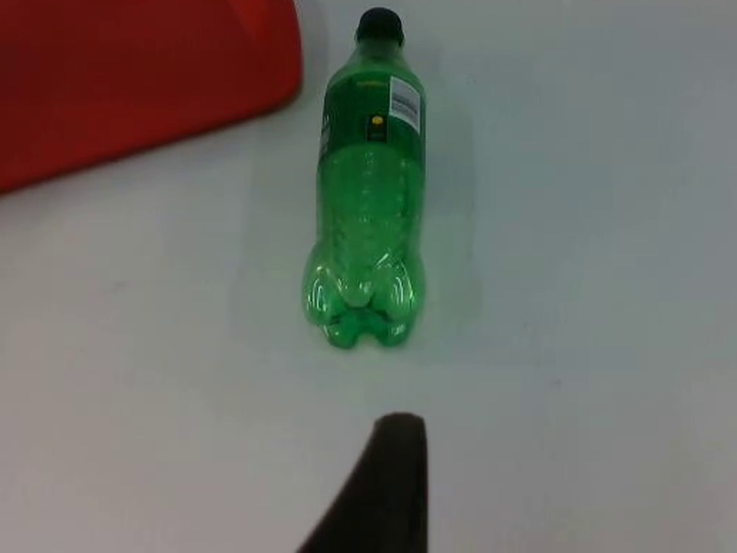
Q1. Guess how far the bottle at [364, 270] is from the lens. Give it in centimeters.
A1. 42.6 cm

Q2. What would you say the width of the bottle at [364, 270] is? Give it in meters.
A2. 0.058 m

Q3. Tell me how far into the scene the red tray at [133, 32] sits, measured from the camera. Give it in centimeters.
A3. 62.1 cm

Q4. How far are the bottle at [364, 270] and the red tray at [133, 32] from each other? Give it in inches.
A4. 12.2 in

